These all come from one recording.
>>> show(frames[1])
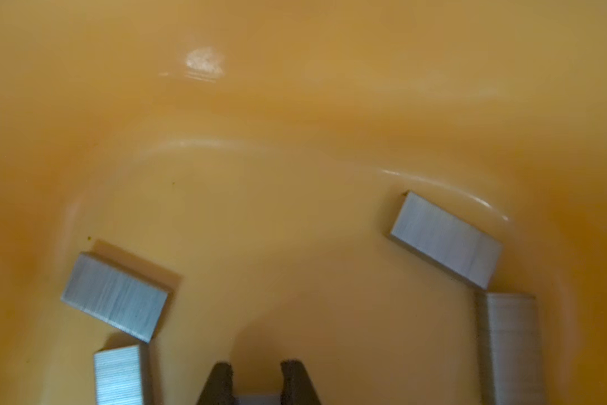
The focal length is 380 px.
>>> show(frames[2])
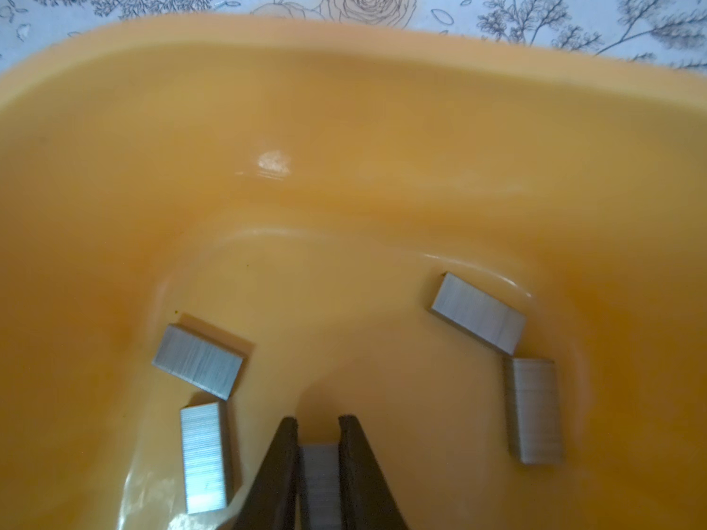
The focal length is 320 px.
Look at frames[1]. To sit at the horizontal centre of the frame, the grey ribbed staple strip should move right.
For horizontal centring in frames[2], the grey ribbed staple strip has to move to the right.
